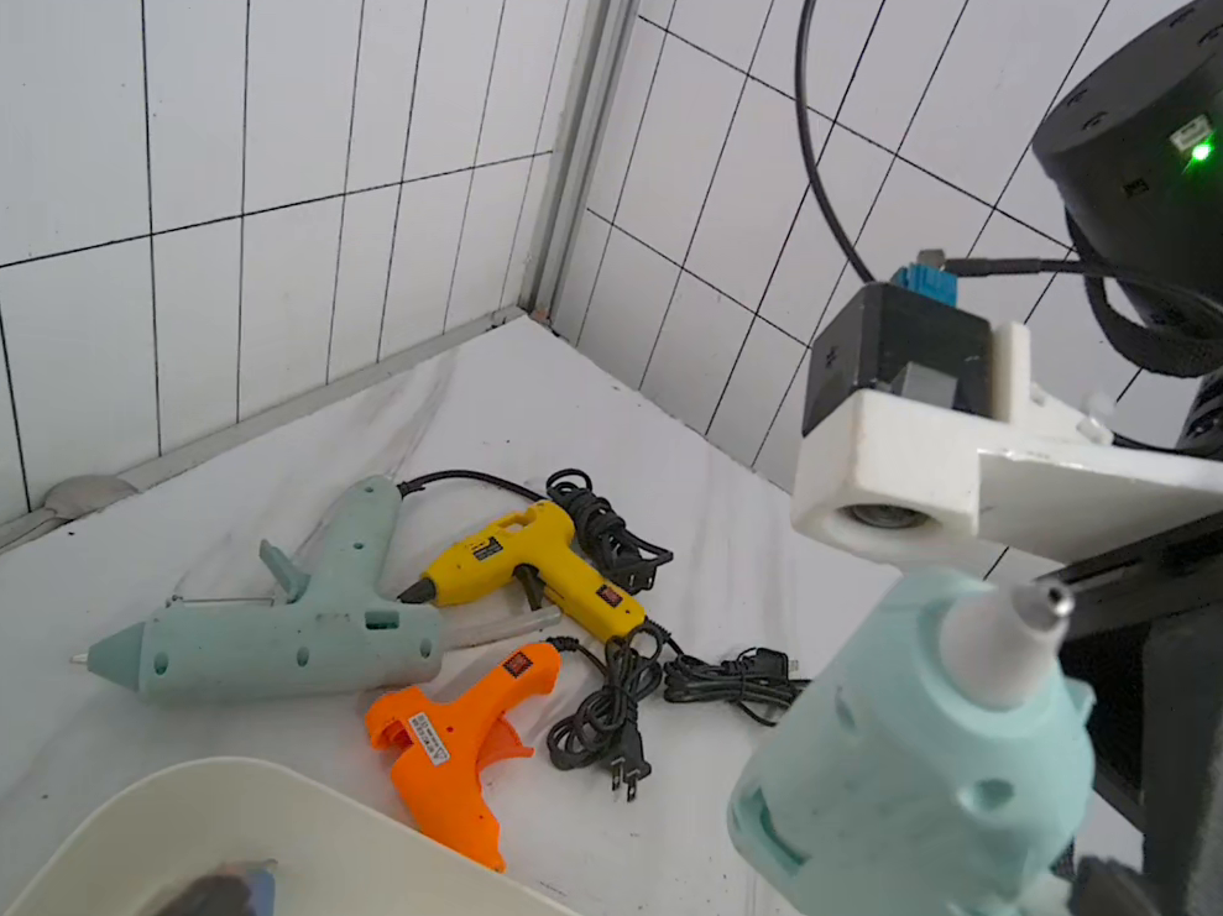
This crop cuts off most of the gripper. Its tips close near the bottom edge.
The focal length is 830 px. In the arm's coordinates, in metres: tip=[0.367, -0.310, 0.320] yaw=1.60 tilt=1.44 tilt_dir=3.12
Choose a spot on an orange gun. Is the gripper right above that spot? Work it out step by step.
Orange gun: pixel (458, 734)
Where the gripper would land: below the picture
Error right in the picture ≈ -0.005 m
Error up in the picture ≈ 0.213 m
Picture right, in the arm's axes = (cos(yaw), sin(yaw)) = (cos(1.60), sin(1.60)) = (-0.029, 1.000)
Picture up, in the arm's axes = (-sin(yaw), cos(yaw)) = (-1.000, -0.029)
Move = error right × picture right + error up × picture up = -0.005 × (-0.029, 1.000) + 0.213 × (-1.000, -0.029) = (-0.213, -0.011) m
Goal = tip + move = (0.367, -0.310) + (-0.213, -0.011) = (0.154, -0.321) m
Distance to move = √((-0.213)² + (-0.011)²) = 0.213 m
Lined up (within 0.02 m)? 0.213 ≥ 0.02, so no
